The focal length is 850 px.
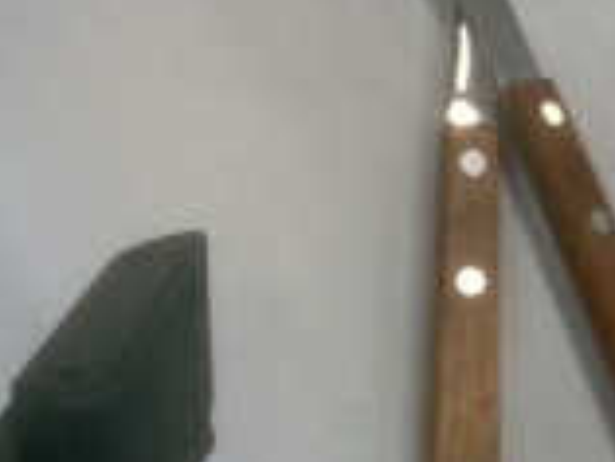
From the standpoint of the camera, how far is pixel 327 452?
183 mm

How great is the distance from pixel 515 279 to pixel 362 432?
0.049m

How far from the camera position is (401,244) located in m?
0.195

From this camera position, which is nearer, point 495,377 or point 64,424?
point 64,424

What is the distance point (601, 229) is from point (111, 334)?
134 mm

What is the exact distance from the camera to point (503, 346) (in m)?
0.190

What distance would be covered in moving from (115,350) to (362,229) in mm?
122

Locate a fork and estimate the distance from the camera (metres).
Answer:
(460,354), 0.178 metres

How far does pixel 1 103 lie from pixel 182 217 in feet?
0.164

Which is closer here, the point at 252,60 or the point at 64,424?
the point at 64,424

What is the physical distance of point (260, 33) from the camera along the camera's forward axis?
0.208 meters

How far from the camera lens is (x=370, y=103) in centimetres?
20.4

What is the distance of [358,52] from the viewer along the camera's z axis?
208mm

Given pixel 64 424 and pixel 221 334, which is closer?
pixel 64 424

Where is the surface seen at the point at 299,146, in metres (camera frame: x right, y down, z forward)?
(-0.001, -0.020, 0.201)

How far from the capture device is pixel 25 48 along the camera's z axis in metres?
0.205

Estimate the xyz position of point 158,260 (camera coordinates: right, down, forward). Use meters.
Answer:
(-0.016, 0.003, 0.096)

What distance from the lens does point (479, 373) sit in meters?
0.177

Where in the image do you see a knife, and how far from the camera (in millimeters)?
(593, 260), 184 millimeters
